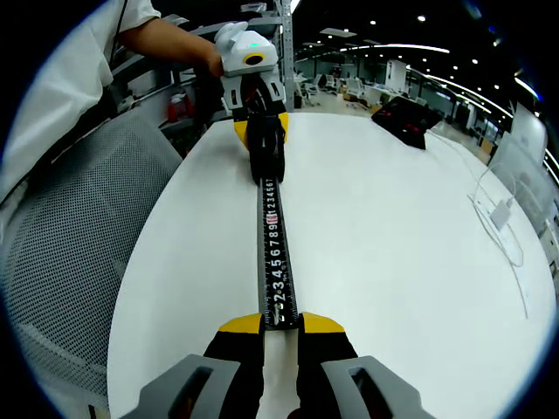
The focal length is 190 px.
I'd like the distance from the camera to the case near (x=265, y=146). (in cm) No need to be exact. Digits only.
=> 21
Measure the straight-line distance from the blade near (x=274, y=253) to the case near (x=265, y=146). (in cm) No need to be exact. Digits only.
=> 13
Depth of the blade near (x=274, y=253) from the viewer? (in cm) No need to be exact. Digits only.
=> 15
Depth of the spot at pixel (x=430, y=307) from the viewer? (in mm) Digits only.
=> 117
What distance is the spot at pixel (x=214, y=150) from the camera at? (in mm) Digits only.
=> 326
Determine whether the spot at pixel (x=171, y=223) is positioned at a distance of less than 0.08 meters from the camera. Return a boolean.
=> False
